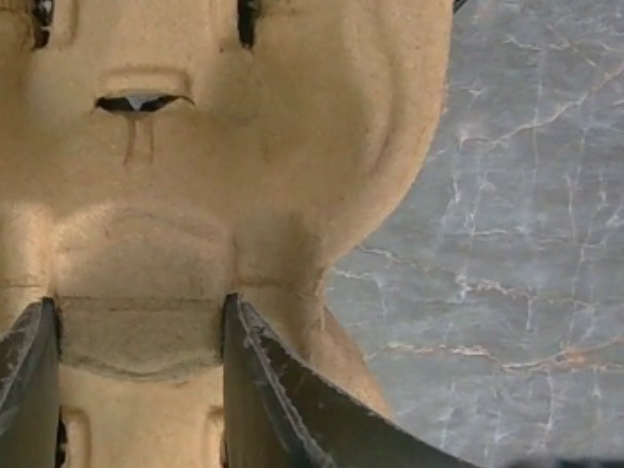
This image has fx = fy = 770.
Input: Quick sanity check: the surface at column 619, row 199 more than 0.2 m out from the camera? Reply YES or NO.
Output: YES
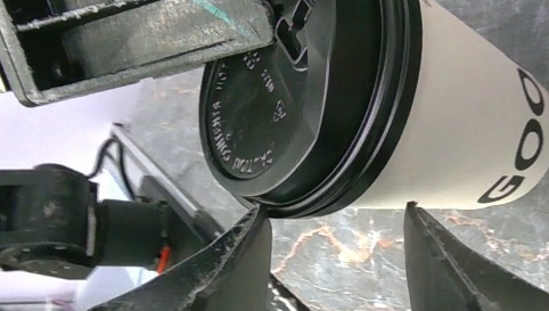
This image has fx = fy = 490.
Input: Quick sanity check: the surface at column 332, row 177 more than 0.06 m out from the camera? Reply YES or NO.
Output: YES
